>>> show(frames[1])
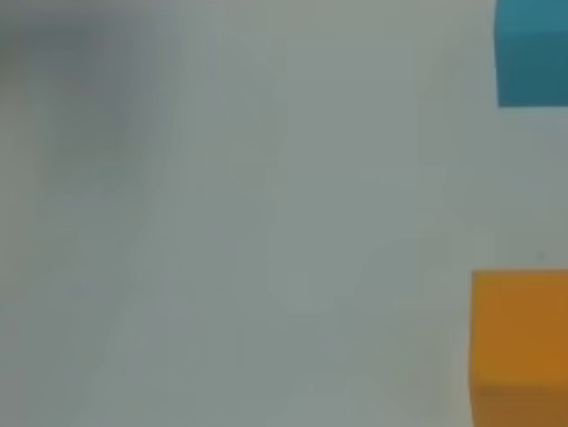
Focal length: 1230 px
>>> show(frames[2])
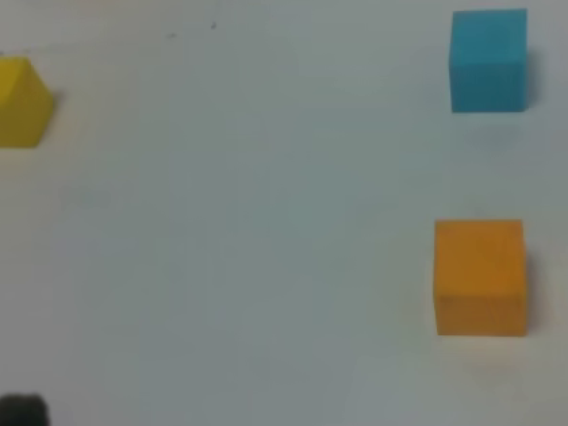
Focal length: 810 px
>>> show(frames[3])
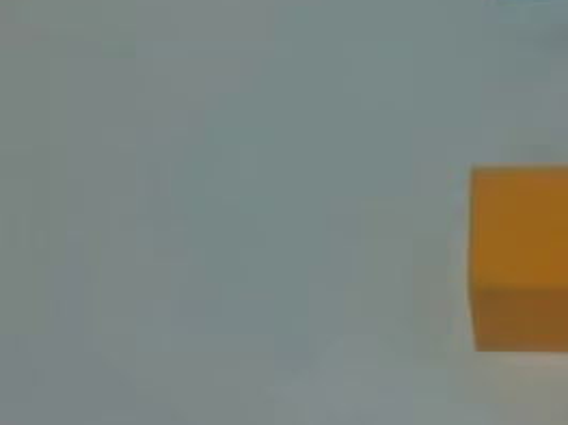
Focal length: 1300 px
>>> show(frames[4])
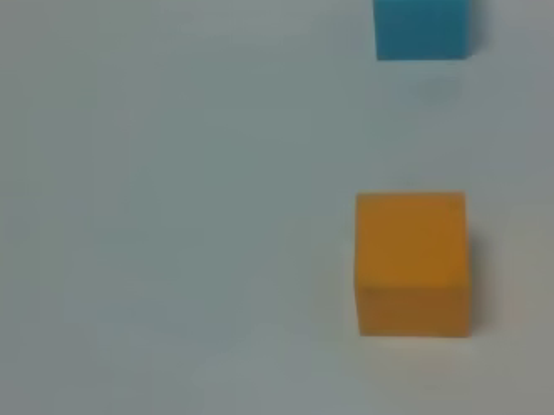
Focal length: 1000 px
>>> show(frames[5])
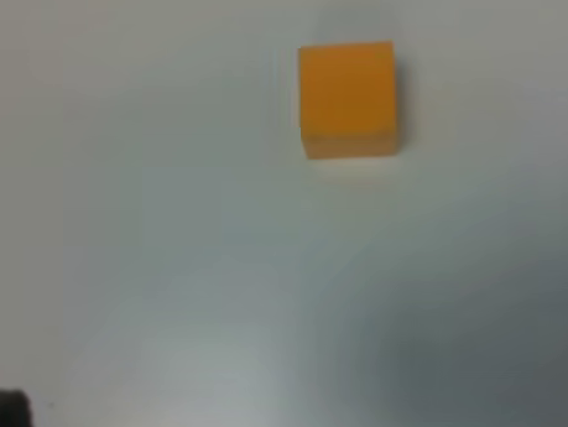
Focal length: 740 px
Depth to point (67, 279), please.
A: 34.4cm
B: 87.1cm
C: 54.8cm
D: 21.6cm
A
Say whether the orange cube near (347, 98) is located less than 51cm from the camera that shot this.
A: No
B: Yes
B
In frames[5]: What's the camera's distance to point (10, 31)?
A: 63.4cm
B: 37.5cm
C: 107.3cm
B
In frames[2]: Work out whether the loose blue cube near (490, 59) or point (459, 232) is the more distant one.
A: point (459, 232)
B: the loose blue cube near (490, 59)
B
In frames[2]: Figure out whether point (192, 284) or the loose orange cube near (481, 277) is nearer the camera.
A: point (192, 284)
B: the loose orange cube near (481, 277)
B
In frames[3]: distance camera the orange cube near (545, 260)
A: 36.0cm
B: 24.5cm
A
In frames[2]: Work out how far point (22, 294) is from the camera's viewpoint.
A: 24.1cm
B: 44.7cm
B
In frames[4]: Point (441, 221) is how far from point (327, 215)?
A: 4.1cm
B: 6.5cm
B
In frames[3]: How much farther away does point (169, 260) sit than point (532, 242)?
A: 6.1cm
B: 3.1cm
A
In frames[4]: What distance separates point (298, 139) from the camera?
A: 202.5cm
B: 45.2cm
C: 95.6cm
B
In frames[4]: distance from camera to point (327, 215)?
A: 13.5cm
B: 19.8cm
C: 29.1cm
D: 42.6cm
D
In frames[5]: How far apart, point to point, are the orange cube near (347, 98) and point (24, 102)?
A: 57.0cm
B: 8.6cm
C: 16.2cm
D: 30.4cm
C
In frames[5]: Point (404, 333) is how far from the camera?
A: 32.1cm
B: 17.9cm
A
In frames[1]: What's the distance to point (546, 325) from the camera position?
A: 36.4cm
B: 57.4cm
A
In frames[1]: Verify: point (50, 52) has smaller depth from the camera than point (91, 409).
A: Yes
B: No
B
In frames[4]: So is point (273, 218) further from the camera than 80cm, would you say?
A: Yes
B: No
B
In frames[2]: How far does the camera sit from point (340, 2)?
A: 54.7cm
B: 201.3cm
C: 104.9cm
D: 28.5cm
A
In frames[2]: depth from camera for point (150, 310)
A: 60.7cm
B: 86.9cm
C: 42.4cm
C
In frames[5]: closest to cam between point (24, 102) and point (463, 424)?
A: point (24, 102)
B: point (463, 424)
B
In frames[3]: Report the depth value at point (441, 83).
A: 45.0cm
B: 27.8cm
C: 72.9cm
A
